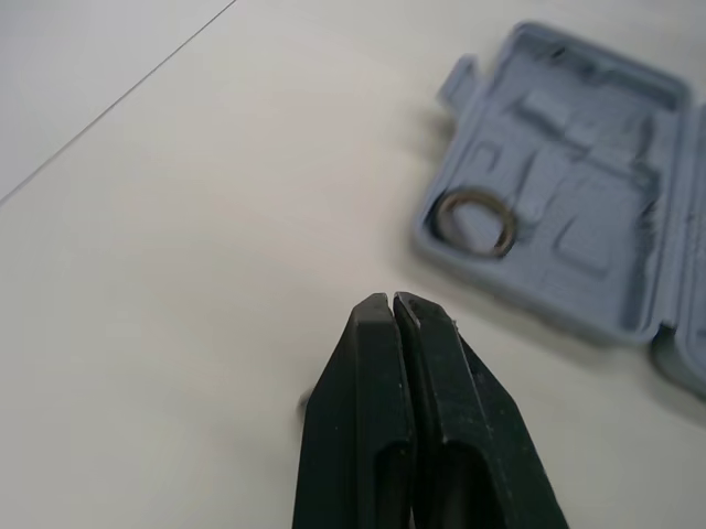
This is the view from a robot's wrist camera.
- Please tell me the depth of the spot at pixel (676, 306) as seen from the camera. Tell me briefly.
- Around 192 millimetres.
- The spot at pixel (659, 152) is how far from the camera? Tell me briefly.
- Close to 242 millimetres.
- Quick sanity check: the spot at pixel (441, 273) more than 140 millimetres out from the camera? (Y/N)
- Y
